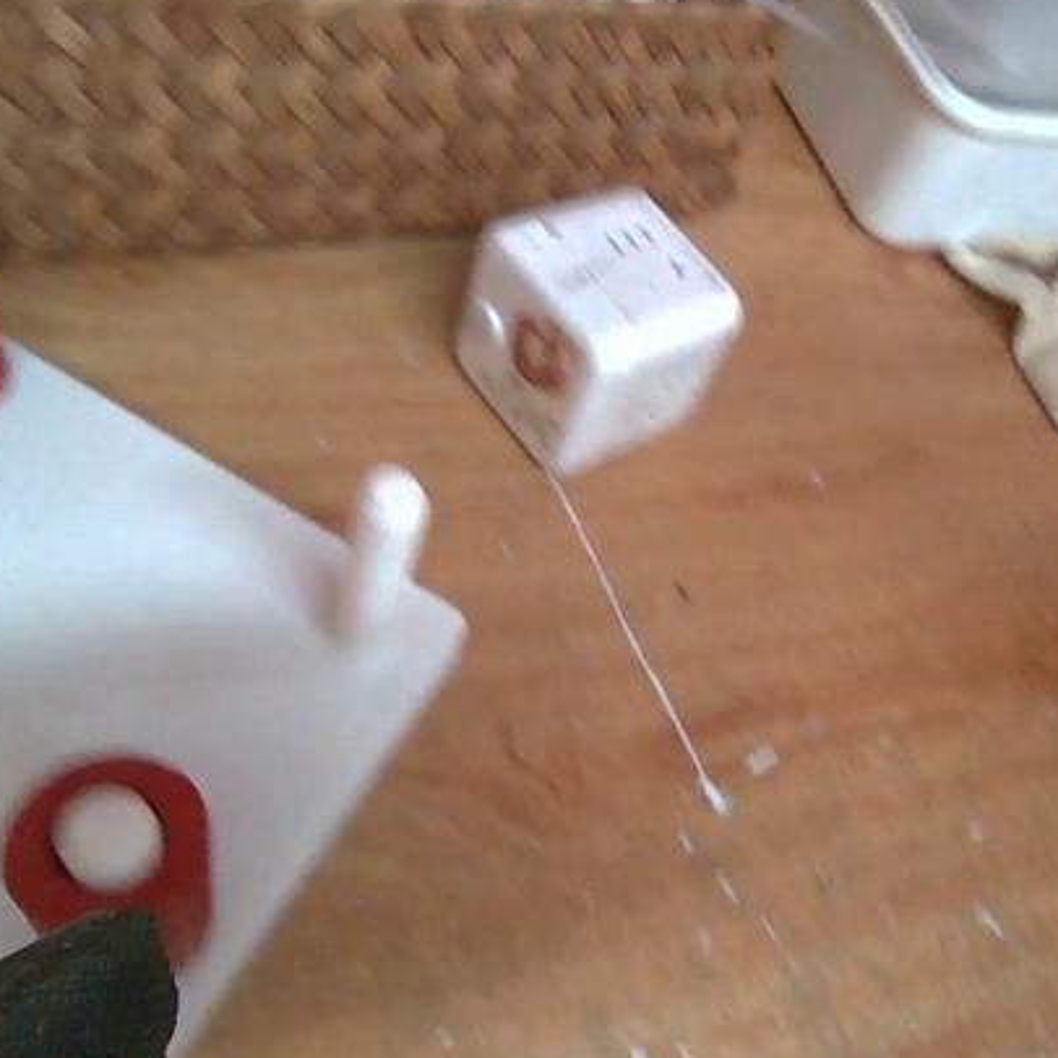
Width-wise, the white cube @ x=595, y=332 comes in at eight centimetres.
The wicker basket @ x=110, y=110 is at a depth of twenty-five centimetres.
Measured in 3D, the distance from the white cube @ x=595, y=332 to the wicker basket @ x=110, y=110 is thirteen centimetres.
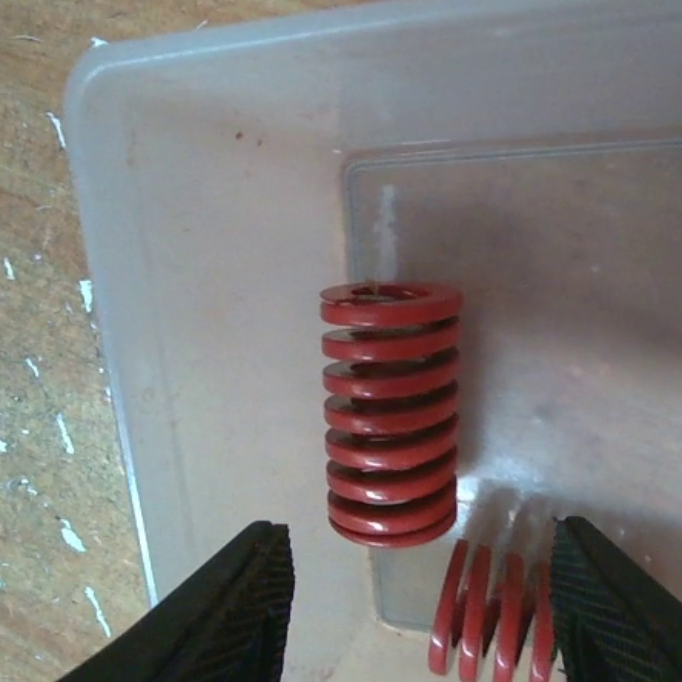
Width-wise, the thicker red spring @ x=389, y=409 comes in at three centimetres.
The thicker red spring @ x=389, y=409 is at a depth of twelve centimetres.
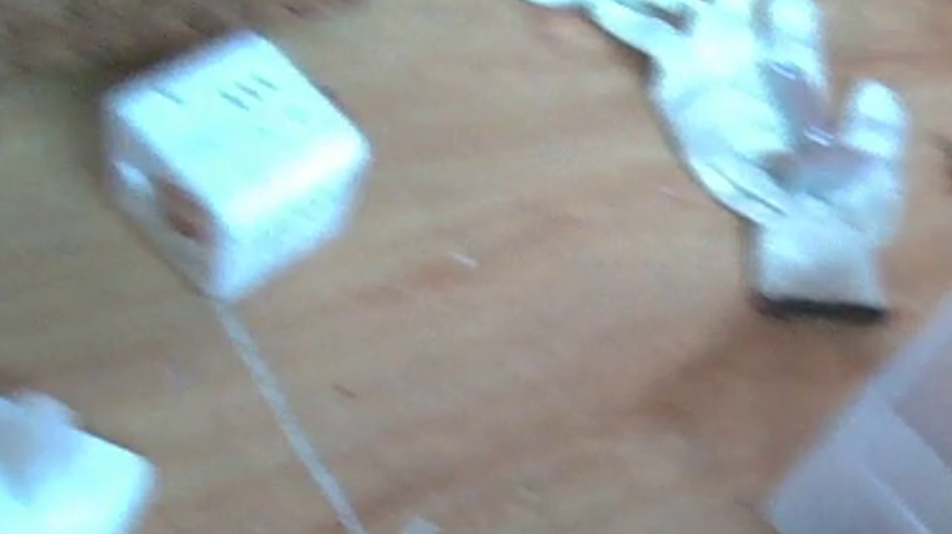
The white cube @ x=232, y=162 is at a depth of thirty centimetres.
